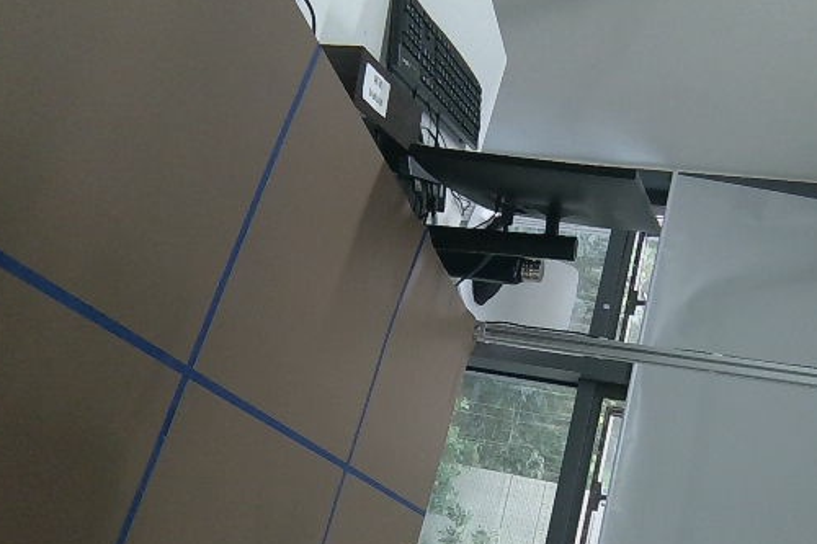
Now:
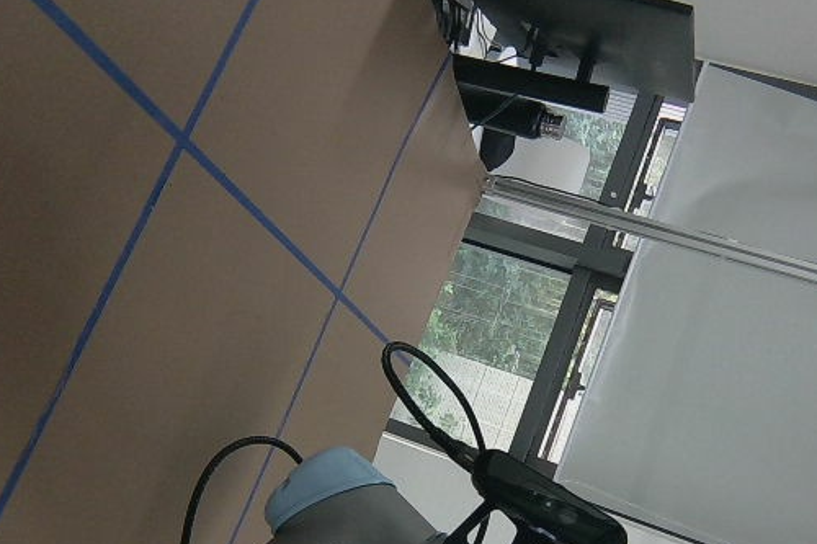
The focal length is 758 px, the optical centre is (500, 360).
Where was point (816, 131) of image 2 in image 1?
[790, 221]
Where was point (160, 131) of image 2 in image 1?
[167, 370]
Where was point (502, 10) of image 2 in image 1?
[469, 186]
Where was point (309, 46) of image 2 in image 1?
[295, 261]
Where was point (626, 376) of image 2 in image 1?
[644, 482]
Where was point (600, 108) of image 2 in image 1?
[571, 256]
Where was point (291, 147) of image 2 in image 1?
[288, 350]
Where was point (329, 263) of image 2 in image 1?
[334, 442]
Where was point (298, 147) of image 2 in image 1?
[294, 348]
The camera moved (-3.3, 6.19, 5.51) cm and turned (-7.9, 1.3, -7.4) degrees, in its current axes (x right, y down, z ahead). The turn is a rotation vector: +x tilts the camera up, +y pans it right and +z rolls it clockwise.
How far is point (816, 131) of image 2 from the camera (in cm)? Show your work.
Match in image 1: (790, 221)
Lens distortion: small
Corrected for the turn = (790, 221) rotated by (7.9, -1.3, 7.4) degrees = (802, 151)
Parallax in y = 151 − 131 = 20 px
Pixels from centre = 151 − 360 = -209 px
Depth = (focal length × move down − pixels from centre × move ahead) / parallax = (758 × 6.19 − (-209) × 5.51) / 20 = (4692.02 − (-1151.59)) / 20 = 5843.61 / 20 = 292.2 cm
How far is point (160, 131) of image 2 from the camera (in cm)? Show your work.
Match in image 1: (167, 370)
Lens distortion: small
Corrected for the turn = (167, 370) rotated by (7.9, -1.3, 7.4) degrees = (151, 220)
Parallax in y = 220 − 131 = 89 px
Pixels from centre = 220 − 360 = -140 px
Depth = (focal length × move down − pixels from centre × move ahead) / parallax = (758 × 6.19 − (-140) × 5.51) / 89 = (4692.02 − (-771.4)) / 89 = 5463.42 / 89 = 61.4 cm
